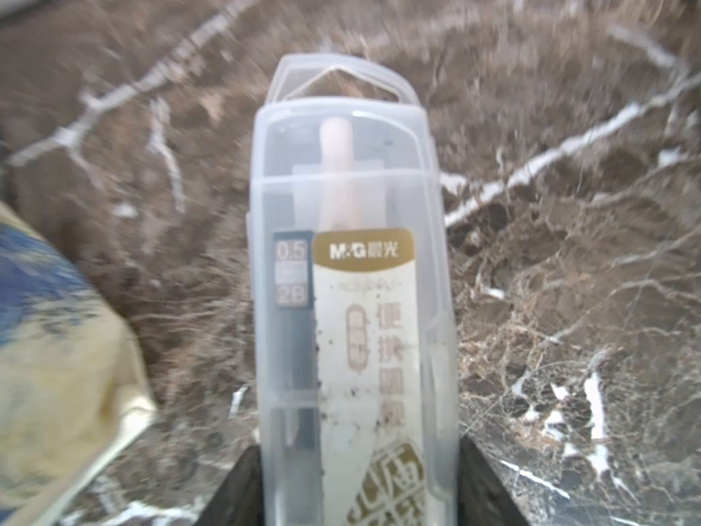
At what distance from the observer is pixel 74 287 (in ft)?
0.704

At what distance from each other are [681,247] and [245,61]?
238 millimetres

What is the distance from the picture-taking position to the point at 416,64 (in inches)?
7.56

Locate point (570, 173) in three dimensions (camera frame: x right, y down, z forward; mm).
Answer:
(103, -39, 171)

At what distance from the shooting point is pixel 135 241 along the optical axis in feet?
0.735

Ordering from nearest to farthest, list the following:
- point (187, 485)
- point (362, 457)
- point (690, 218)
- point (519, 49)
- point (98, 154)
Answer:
point (362, 457) → point (690, 218) → point (519, 49) → point (187, 485) → point (98, 154)

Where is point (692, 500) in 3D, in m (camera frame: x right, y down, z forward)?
(0.140, 0.091, 0.151)

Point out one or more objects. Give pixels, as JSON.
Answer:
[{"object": "clear compass set case", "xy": [346, 267]}]

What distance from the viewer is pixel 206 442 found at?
0.666 feet

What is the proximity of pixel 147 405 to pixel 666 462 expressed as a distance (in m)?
0.250

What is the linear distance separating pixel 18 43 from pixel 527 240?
0.355 meters

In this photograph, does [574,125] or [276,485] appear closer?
[276,485]

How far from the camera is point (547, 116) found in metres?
0.175

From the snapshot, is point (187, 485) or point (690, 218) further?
point (187, 485)

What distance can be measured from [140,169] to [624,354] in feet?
0.894

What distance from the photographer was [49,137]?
0.247 m

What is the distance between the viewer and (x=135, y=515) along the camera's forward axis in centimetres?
21.0

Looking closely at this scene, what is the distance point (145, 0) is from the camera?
0.238 m
